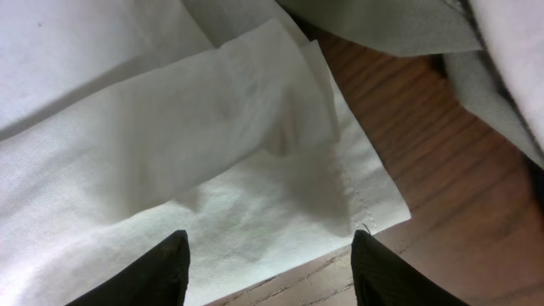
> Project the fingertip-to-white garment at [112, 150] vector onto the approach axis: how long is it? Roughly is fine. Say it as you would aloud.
Three centimetres.
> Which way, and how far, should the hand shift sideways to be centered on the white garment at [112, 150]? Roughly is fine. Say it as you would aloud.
Left by six centimetres.
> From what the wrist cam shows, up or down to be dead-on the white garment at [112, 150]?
Up.
